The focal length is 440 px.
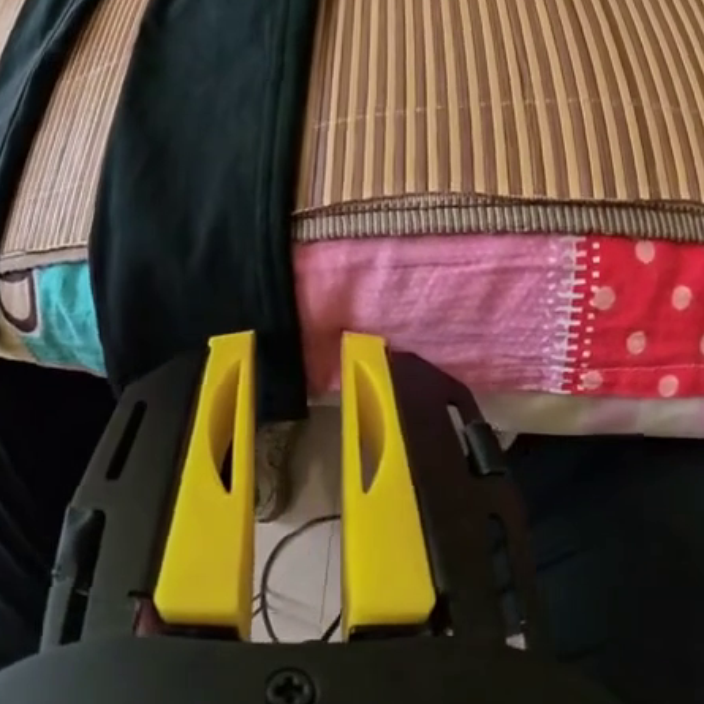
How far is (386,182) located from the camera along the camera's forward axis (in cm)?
17.7

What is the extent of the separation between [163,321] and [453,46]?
0.20m

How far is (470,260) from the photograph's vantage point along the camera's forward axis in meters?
0.17

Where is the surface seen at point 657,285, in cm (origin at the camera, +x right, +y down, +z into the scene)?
(11.8, -2.5, 14.9)

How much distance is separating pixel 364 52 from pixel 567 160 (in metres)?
0.11

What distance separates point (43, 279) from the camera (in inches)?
10.04

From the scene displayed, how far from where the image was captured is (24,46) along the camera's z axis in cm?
30.1

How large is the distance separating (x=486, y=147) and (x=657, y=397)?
0.403 ft

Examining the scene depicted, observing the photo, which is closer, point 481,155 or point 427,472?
point 427,472

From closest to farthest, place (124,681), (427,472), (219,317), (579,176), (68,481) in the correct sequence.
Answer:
(124,681) < (427,472) < (579,176) < (219,317) < (68,481)

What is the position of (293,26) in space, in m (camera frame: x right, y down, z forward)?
(-0.026, -0.176, 0.200)

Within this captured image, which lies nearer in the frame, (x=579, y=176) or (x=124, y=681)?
(x=124, y=681)

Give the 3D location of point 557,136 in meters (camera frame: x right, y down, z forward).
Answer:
(0.085, -0.085, 0.159)

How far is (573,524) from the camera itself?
20.3cm

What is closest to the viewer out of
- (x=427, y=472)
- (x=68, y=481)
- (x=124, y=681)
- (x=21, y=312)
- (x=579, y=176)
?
(x=124, y=681)

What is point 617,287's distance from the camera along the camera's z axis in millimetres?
155

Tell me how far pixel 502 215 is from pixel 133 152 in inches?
8.22

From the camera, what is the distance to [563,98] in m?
0.16

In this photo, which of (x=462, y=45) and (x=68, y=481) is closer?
(x=462, y=45)

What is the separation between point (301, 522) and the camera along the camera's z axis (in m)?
0.92

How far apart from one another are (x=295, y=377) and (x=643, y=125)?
19.1 centimetres

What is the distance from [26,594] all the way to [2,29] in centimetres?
67.7

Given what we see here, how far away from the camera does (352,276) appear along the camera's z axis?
18.7 cm
